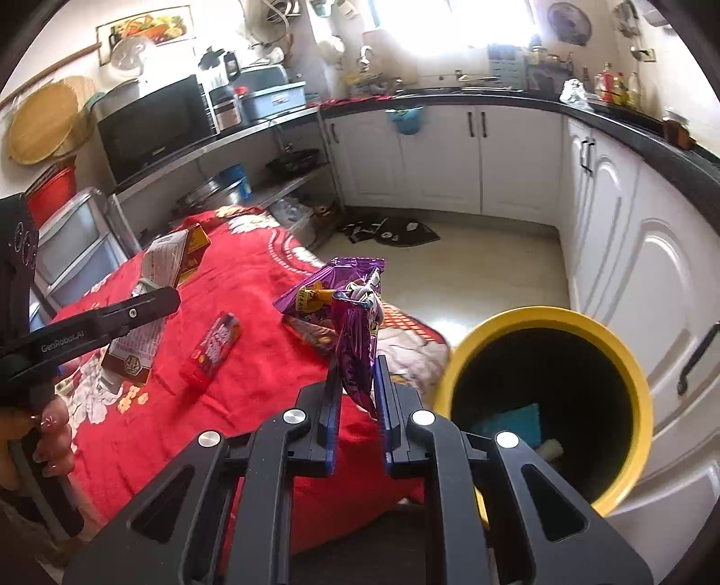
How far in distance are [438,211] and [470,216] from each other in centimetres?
18.2

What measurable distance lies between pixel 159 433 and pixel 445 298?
1.04 metres

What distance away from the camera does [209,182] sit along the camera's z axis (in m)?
1.01

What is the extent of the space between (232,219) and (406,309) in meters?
0.73

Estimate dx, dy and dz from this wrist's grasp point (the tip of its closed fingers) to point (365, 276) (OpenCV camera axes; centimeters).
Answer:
(0.3, -4.6, 0.8)

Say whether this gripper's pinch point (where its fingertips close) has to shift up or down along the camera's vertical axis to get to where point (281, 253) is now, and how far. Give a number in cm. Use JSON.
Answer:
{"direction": "up", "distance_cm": 10.3}

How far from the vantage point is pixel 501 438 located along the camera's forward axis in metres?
0.06

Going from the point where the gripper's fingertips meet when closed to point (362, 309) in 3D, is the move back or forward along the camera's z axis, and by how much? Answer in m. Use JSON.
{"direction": "back", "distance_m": 0.025}

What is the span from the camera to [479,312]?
0.98 metres

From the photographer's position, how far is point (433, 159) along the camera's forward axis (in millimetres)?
1238

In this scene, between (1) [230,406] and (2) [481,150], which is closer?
(1) [230,406]

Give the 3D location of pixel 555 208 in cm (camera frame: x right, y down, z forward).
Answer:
(97.5, -42.9, 105.4)

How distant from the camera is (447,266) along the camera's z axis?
48.15 inches

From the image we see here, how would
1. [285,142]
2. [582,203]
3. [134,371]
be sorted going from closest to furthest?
[134,371], [582,203], [285,142]

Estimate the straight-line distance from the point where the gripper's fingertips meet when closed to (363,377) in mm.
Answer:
24

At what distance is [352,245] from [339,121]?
0.72m

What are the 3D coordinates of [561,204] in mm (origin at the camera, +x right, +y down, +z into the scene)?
(947, -424, 974)

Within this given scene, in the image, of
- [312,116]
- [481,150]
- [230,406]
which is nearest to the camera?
[230,406]

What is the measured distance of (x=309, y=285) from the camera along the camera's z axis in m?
0.14

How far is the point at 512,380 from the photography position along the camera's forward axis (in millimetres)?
339

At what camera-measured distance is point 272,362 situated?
10.03 inches

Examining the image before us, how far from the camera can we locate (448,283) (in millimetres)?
1136

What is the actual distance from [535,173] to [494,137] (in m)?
0.26

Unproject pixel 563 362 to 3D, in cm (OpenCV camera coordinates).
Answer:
(27.8, 9.1, 28.9)

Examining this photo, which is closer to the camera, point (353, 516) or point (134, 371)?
point (134, 371)

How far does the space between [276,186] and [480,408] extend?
1351 mm

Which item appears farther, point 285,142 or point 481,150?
point 285,142
